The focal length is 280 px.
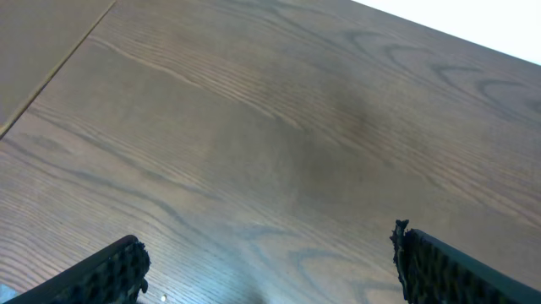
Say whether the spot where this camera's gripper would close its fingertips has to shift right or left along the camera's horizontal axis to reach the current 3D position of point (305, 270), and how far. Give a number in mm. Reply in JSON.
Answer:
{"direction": "right", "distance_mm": 55}

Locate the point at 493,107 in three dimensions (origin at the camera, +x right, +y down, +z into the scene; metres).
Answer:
(0.452, -0.090, 0.557)

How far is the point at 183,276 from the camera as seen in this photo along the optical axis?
450mm

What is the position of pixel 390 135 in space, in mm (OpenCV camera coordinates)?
(229, -31, 535)

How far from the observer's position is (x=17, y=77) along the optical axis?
57.1 cm

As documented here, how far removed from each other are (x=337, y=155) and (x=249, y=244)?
227mm

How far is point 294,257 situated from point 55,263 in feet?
1.316

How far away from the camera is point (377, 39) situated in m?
0.612

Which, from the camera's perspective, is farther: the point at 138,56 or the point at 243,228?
the point at 138,56

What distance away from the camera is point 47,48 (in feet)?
1.956

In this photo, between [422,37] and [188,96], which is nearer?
[188,96]

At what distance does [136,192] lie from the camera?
494 mm

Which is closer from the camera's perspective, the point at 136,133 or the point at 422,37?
the point at 136,133

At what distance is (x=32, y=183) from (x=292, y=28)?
0.606 m

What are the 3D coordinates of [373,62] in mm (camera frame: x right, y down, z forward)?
(216, -192, 591)

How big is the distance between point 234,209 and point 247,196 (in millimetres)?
31

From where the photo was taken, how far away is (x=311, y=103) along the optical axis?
0.557 meters

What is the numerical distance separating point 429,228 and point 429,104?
25.0 centimetres

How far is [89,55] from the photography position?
0.592 m

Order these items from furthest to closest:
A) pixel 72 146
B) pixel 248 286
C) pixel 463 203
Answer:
pixel 72 146
pixel 463 203
pixel 248 286

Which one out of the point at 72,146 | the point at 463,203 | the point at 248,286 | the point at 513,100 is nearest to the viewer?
the point at 248,286

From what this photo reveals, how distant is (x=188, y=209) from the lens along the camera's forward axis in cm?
48.6

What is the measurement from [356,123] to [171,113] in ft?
1.209

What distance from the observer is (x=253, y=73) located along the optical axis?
1.903 ft

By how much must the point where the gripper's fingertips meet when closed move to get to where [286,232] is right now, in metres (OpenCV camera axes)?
(0.024, 0.106, 0.378)

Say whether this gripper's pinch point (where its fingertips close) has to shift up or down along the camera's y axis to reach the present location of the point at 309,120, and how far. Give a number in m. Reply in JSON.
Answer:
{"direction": "up", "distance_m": 0.096}

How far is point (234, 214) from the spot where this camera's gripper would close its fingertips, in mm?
401
